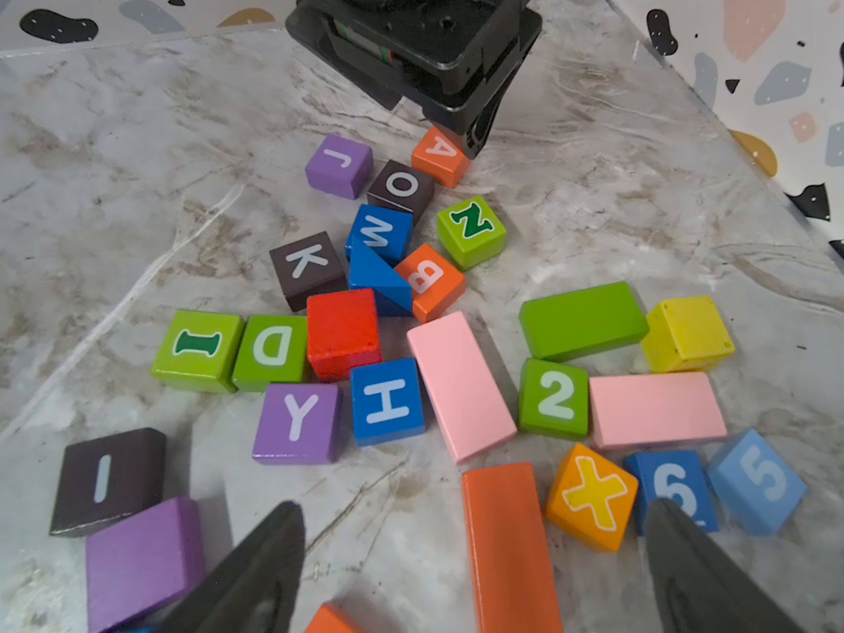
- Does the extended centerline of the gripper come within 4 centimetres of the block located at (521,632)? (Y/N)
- N
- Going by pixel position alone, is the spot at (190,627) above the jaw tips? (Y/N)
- N
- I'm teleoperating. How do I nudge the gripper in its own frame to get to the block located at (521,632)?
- right by 1.5 centimetres, down by 8.2 centimetres and forward by 2.0 centimetres
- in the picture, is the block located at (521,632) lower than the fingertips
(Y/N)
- Y
